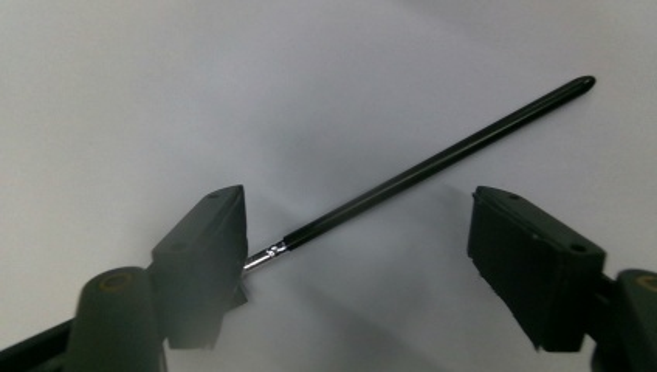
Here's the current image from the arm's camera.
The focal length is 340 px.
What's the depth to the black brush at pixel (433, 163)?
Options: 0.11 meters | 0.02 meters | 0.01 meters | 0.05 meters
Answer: 0.11 meters
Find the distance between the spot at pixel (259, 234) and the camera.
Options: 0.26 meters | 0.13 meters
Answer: 0.13 meters
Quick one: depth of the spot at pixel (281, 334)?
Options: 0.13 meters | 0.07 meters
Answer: 0.13 meters
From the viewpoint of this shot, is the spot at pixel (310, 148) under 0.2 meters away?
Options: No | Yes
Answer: Yes
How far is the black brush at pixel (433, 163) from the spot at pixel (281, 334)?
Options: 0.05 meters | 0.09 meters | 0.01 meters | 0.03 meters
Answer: 0.09 meters
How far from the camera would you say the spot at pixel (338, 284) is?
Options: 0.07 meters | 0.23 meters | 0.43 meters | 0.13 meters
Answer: 0.13 meters
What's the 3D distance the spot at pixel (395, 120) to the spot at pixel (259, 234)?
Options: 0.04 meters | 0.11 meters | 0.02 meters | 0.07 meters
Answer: 0.07 meters
